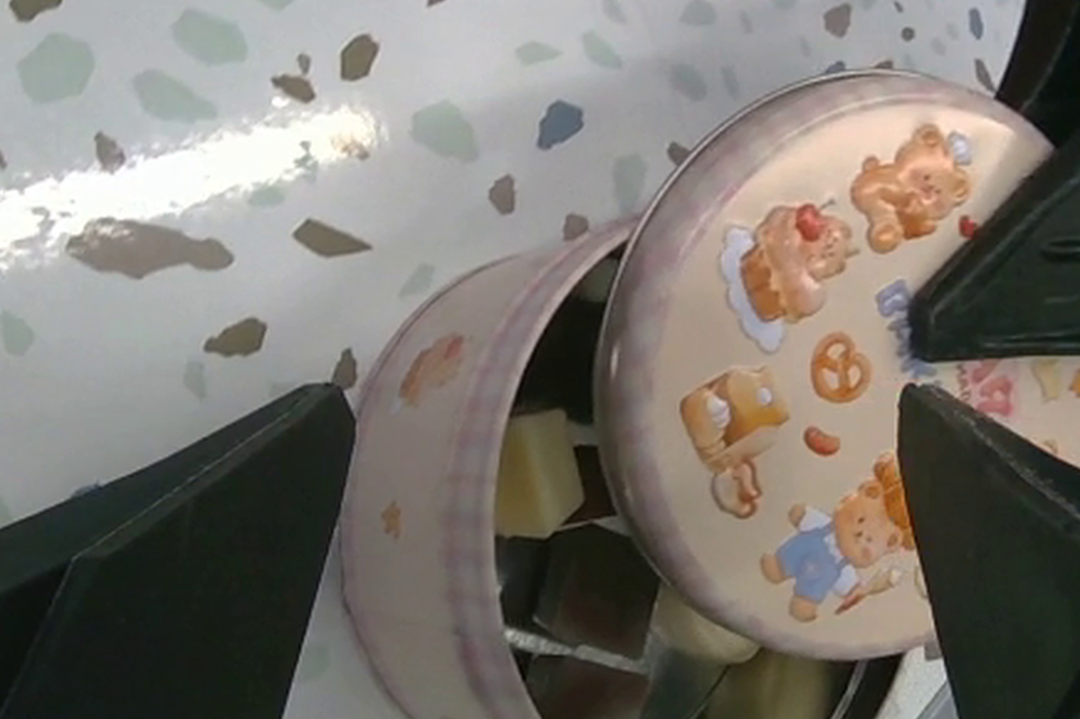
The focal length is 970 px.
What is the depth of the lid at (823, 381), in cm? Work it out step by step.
Physical span ≈ 12.6 cm
Endpoints: (656, 559), (1046, 145)
Span in pixels = √((1046 - 656)² + (559 - 145)²) = 569 px
Depth = focal length · physical span / span in pixels = 970 · 12.6 / 569 = 21.5 cm
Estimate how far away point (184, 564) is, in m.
0.10
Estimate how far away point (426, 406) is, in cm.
19.7
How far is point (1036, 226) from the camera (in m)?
0.21
